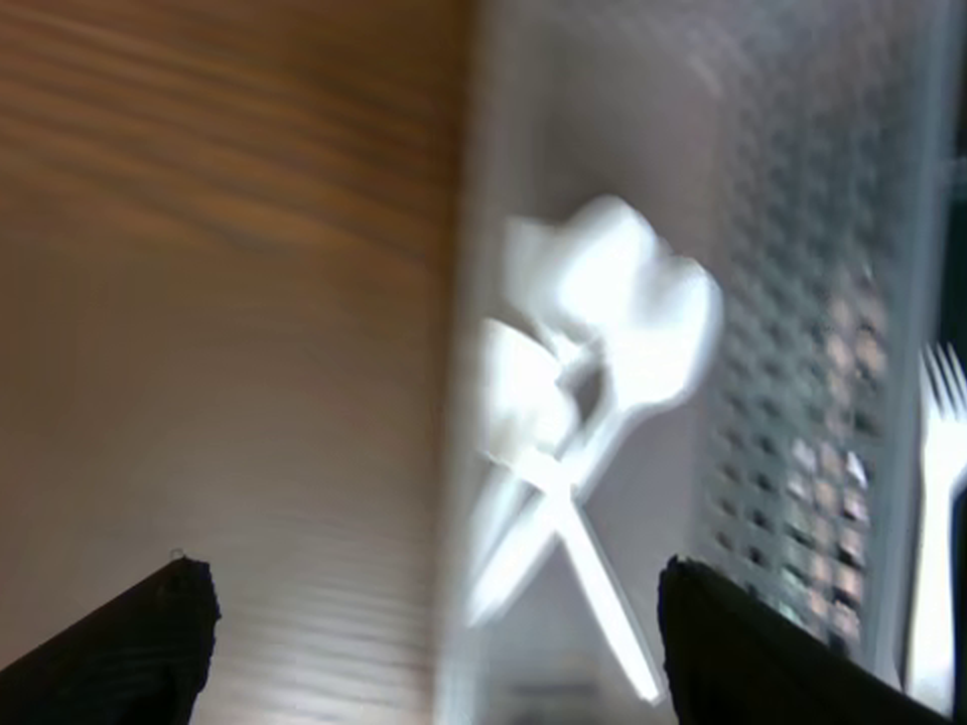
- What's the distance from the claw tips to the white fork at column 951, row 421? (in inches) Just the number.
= 11.5
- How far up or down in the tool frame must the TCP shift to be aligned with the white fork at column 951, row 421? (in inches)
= down by 2.9
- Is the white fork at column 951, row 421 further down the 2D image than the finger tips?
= no
